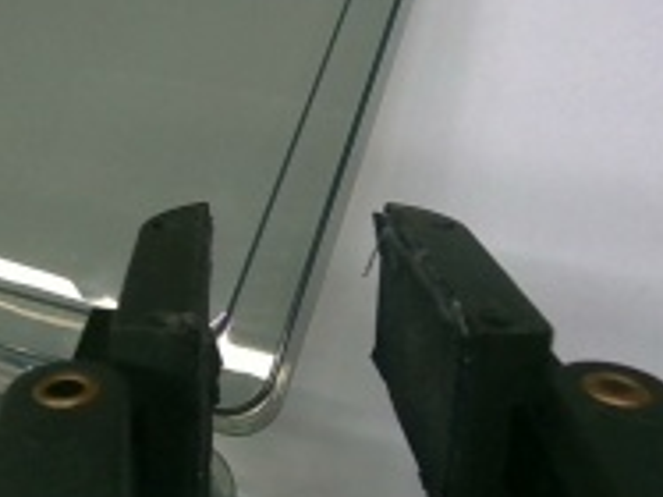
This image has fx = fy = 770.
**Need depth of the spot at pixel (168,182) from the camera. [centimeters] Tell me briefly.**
Depth: 16.8 cm.

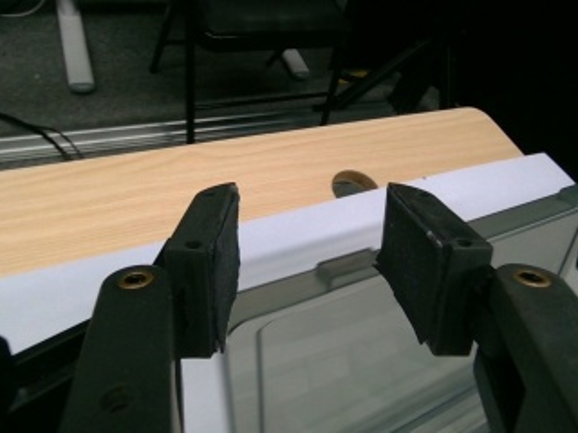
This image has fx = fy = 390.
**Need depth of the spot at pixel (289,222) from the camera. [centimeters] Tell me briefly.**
Depth: 30.7 cm.

